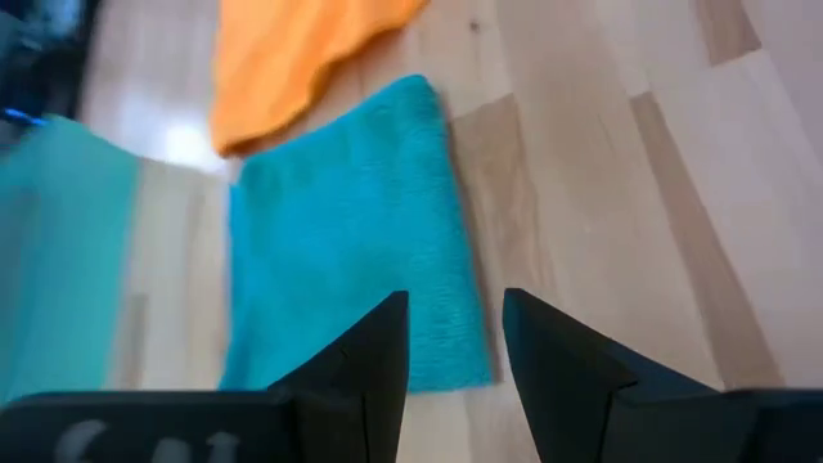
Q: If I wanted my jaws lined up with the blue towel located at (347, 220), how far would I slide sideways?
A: left: 46 mm
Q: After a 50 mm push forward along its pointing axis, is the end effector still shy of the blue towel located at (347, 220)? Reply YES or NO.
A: YES
